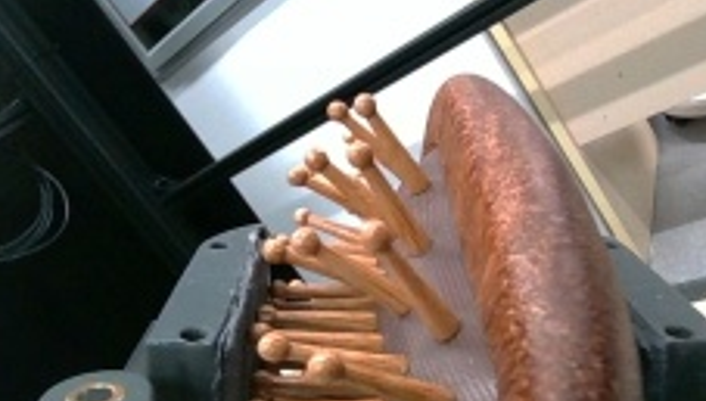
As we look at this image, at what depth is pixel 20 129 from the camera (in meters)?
1.384

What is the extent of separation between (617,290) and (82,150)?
1.450 m

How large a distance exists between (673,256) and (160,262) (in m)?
1.112

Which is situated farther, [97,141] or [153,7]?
[153,7]

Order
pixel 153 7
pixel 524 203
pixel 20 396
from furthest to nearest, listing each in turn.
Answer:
1. pixel 153 7
2. pixel 20 396
3. pixel 524 203

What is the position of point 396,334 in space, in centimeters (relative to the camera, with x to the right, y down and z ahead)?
(0.6, 2.0, 9.9)

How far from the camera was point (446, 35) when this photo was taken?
97.5 cm

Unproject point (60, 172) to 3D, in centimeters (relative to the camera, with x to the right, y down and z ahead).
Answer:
(-61.9, -5.8, 143.0)

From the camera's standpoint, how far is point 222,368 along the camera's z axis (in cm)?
7.9

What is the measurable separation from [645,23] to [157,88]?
36.02 inches

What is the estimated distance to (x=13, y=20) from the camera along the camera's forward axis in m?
1.331

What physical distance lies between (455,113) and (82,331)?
142.9cm

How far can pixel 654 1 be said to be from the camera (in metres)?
1.158

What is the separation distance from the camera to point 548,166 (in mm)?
81

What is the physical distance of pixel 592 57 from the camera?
124.9 cm

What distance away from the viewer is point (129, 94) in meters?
1.377

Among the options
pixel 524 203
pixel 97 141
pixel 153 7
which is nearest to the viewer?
pixel 524 203

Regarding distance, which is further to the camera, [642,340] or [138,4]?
[138,4]

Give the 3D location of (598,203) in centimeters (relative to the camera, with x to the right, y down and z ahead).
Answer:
(50.2, 0.8, 138.3)

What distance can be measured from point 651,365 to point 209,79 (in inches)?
61.11

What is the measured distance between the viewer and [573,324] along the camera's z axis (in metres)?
0.067

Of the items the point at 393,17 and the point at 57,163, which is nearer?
the point at 393,17

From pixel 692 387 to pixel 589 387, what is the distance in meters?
0.023
